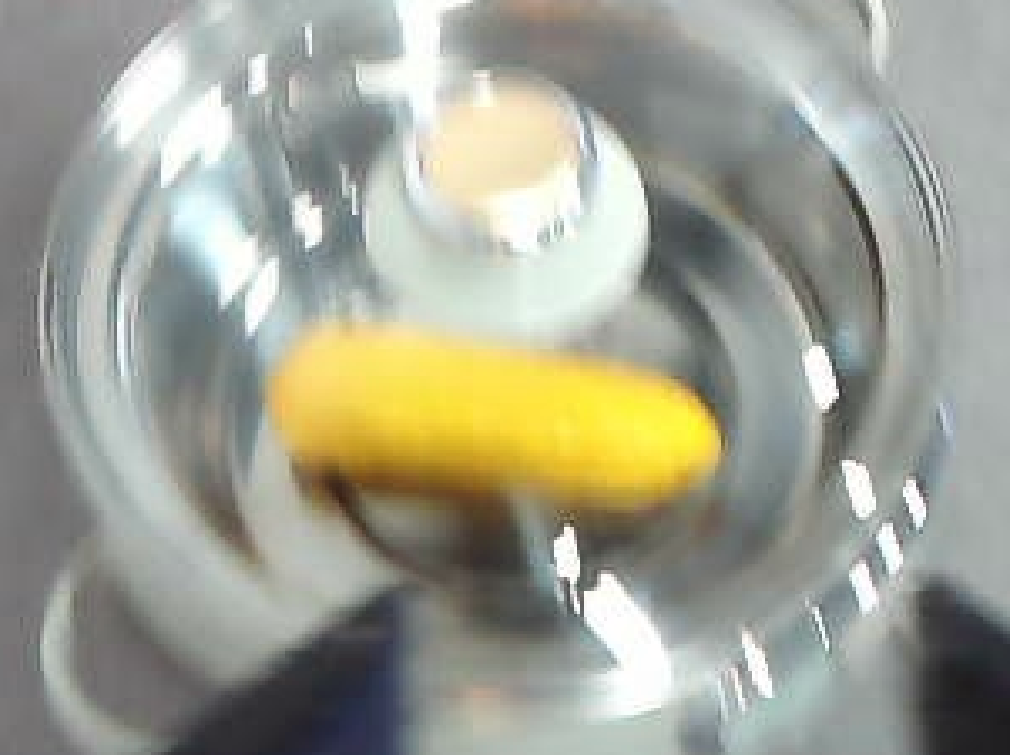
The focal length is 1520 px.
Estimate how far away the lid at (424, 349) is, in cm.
39.8
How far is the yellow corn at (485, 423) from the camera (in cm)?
45.3
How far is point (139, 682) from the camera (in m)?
0.49
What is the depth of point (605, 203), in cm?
36.7
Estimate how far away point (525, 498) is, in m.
0.45
